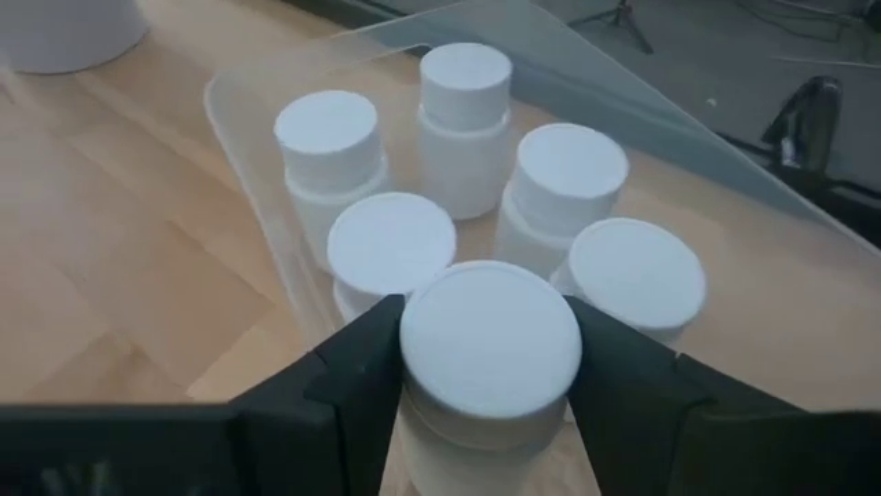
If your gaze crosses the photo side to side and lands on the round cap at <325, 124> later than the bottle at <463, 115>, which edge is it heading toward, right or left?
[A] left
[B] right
A
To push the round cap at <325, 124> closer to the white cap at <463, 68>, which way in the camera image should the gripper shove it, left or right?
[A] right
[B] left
A
